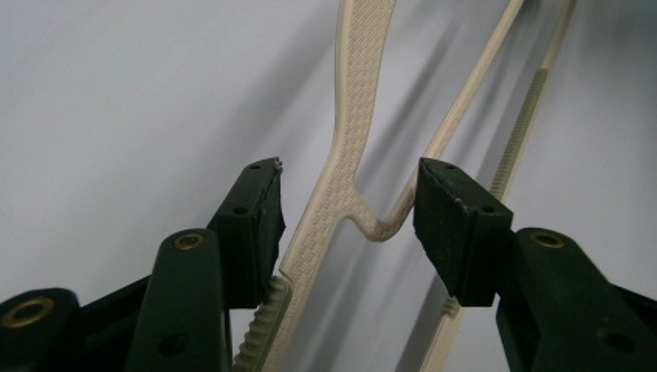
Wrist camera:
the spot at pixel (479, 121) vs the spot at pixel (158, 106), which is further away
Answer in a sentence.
Of the spot at pixel (479, 121) and the spot at pixel (158, 106), the one with the larger depth is the spot at pixel (479, 121).
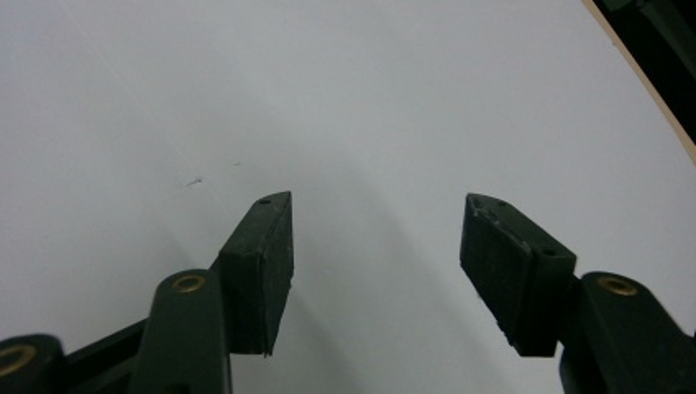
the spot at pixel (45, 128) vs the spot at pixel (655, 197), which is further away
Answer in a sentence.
Of the spot at pixel (45, 128) and the spot at pixel (655, 197), the one with the larger depth is the spot at pixel (655, 197).
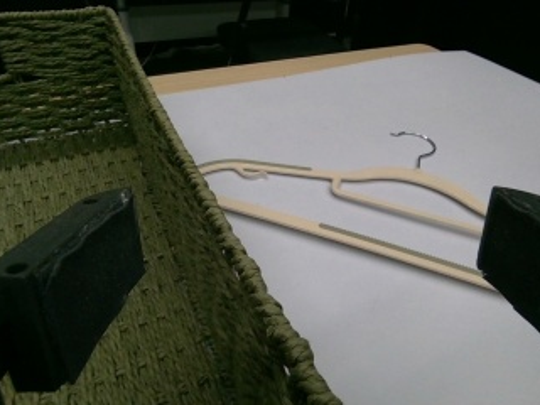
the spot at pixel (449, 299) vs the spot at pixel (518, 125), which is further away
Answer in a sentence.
Of the spot at pixel (449, 299) and the spot at pixel (518, 125), the one with the larger depth is the spot at pixel (518, 125).
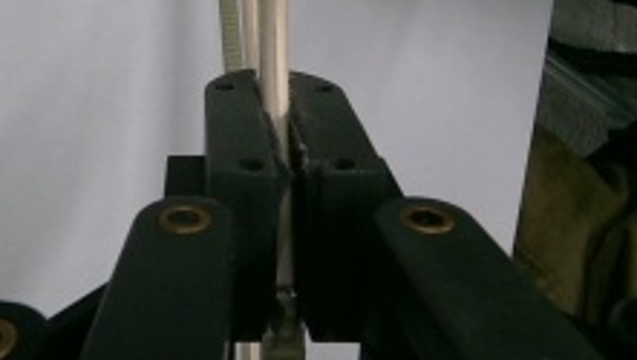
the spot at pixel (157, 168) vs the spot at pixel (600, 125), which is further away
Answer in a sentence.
Of the spot at pixel (157, 168) and the spot at pixel (600, 125), the one with the larger depth is the spot at pixel (600, 125).
